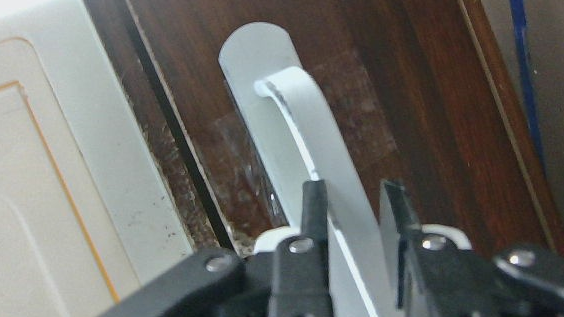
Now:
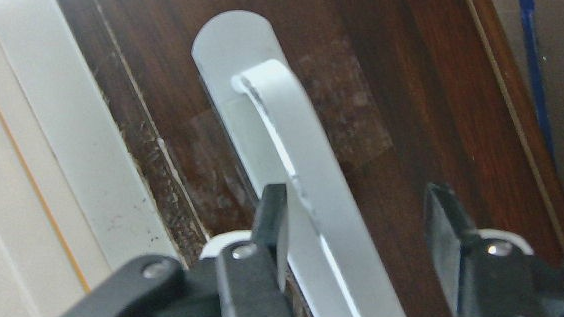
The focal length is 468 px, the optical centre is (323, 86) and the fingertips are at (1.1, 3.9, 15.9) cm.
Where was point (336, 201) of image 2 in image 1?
[352, 197]
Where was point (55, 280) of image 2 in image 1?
[78, 272]
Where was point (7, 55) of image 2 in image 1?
[40, 60]
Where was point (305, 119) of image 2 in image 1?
[325, 121]
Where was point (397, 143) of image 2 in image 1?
[400, 147]
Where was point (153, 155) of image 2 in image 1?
[173, 155]
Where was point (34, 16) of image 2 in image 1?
[66, 24]
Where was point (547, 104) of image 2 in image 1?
[538, 114]
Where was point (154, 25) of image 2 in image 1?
[185, 34]
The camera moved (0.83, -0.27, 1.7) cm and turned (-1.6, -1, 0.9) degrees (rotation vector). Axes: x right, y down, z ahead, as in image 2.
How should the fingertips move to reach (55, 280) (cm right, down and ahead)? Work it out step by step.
Same point in image 1: (78, 272)
Lens distortion: small
Without the rotation = (78, 272) rotated by (1.6, 1, -0.9) degrees = (94, 259)
Parallax in x = 94 - 55 = 39 px
Pixels from centre = 94 - 323 = -229 px
Depth = (focal length · move right - pixels from centre · move ahead) / parallax = (468 · 0.83 - (-229) · 1.7) / 39 = (388.44 - (-389.3)) / 39 = 777.74 / 39 = 19.9 cm
Right of the camera = (x - centre x) · depth / focal length = (55 - 323) · 19.9 / 468 = -11.4 cm
Down from the camera = (y - centre y) · depth / focal length = (280 - 86) · 19.9 / 468 = 8.2 cm
From the fingertips = (right, down, depth) - fingertips = (-11.4, 8.2, 19.9) - (1.1, 3.9, 15.9) = (-12.5, 4.3, 4.0) cm
Between the fingers? no
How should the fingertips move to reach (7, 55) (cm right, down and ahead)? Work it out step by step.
Same point in image 1: (40, 60)
Lens distortion: small
Without the rotation = (40, 60) rotated by (1.6, 1, -0.9) degrees = (50, 52)
Parallax in x = 50 - 7 = 43 px
Pixels from centre = 50 - 323 = -273 px
Depth = (focal length · move right - pixels from centre · move ahead) / parallax = (468 · 0.83 - (-273) · 1.7) / 43 = (388.44 - (-464.1)) / 43 = 852.54 / 43 = 19.8 cm
Right of the camera = (x - centre x) · depth / focal length = (7 - 323) · 19.8 / 468 = -13.4 cm
Down from the camera = (y - centre y) · depth / focal length = (55 - 86) · 19.8 / 468 = -1.3 cm
From the fingertips = (right, down, depth) - fingertips = (-13.4, -1.3, 19.8) - (1.1, 3.9, 15.9) = (-14.5, -5.2, 3.9) cm
Between the fingers? no
